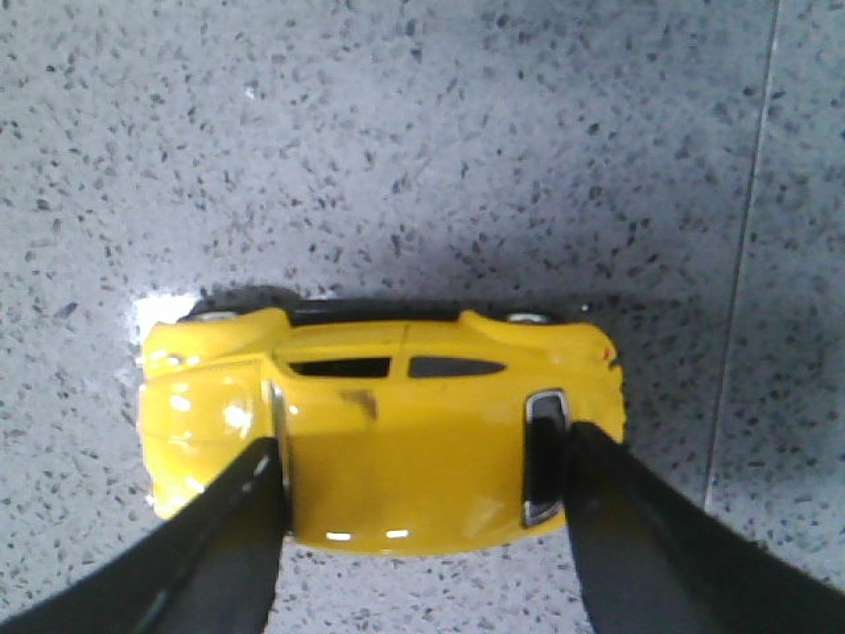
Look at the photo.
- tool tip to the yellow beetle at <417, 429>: 0.010m
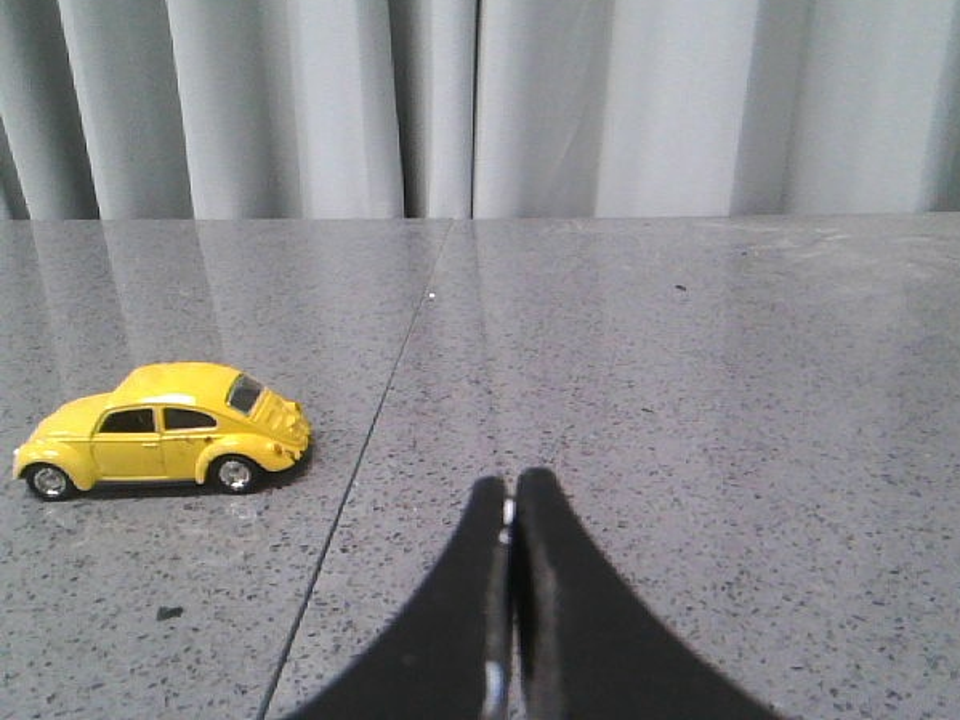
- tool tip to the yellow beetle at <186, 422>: 0.221m
